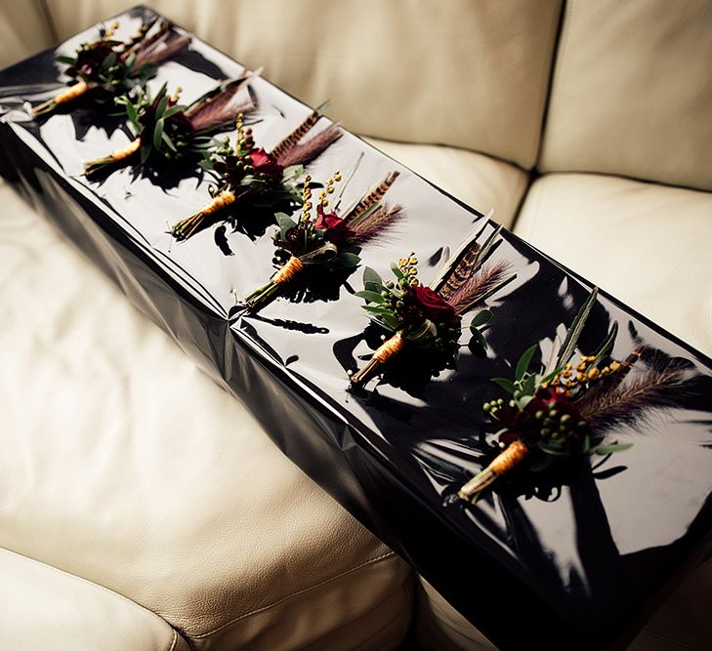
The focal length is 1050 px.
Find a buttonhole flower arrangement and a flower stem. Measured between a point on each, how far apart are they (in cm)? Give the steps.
Buttonhole flower arrangement: at (571, 404), depth ~ 58.4 cm
Flower stem: at (494, 469), depth ~ 58.4 cm
Gap in the image plane ~ 5.6 cm
Depth gap = 58.4 - 58.4 = 0.0 cm
Total distance = sqrt(gap in the image plane**2 + depth gap**2) = sqrt(5.6**2 + 0.0**2) = 5.6 cm
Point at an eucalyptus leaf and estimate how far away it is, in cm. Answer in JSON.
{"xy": [576, 329], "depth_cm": 62.9}
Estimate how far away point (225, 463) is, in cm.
71.8
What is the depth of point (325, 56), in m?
0.902
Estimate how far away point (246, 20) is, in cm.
91.4
